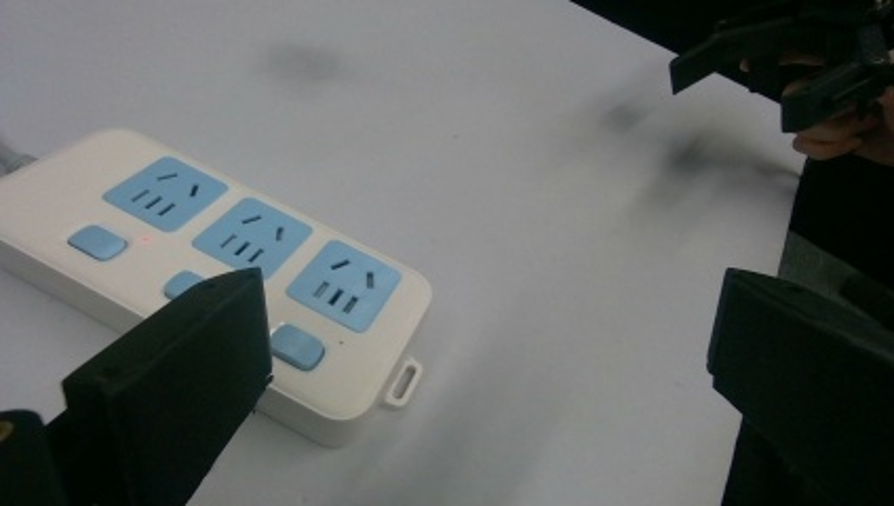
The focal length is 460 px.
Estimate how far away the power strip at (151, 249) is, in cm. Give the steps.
Actual size ≈ 17.5 cm
Opposite edges: (9, 178), (416, 381)
Size in the image = √((416 - 9)² + (381 - 178)²) = 455 px
Distance from the camera = focal length × actual size / size in the image = 460 × 17.5 / 455 = 17.7 cm
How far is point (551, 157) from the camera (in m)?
0.325
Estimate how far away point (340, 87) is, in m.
0.317
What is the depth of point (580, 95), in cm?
39.7
